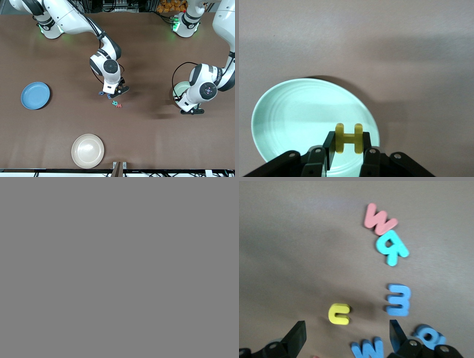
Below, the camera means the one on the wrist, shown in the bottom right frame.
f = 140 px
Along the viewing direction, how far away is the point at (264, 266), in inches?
6.6 inches.
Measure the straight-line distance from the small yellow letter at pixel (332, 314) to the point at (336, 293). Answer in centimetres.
2.5 centimetres.
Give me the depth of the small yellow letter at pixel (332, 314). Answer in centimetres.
16.7 centimetres.
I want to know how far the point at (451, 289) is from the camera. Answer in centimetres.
16.7 centimetres.
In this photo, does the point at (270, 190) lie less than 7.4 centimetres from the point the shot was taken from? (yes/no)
No.
